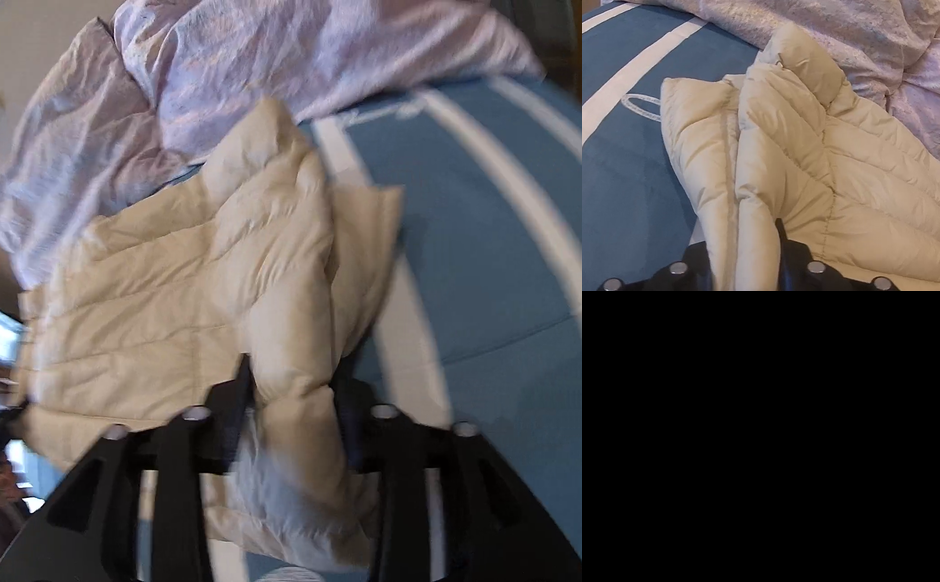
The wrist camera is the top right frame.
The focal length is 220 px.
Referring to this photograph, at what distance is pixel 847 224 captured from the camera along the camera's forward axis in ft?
0.49

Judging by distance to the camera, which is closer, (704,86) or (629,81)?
(704,86)

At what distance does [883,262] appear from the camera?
0.438ft

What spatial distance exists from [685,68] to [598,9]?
222 mm

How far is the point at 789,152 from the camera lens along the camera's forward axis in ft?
0.46

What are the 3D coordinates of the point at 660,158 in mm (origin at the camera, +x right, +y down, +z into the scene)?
(-75, 9, 154)

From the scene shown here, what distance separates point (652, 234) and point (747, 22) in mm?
322

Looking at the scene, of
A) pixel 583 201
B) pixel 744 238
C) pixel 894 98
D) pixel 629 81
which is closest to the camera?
pixel 744 238

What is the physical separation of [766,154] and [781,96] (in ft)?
0.19

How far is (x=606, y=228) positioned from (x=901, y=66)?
543 mm

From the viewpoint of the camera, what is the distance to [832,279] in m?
0.07

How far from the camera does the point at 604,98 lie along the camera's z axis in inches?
6.22

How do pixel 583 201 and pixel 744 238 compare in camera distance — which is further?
pixel 583 201

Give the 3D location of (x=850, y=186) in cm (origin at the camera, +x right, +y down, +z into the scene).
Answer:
(7.6, 3.3, 17.5)

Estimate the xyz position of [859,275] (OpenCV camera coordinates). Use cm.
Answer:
(7.2, 8.9, 12.8)

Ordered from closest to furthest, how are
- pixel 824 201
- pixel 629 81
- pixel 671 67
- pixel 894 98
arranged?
pixel 824 201, pixel 629 81, pixel 671 67, pixel 894 98

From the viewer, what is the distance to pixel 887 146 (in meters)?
0.22

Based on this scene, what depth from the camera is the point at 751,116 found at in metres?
0.13

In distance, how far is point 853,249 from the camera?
0.451ft

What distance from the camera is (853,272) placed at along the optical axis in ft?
0.42

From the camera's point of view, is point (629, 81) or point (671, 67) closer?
point (629, 81)

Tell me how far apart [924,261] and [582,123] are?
1.010 feet

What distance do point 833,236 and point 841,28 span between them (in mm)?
349
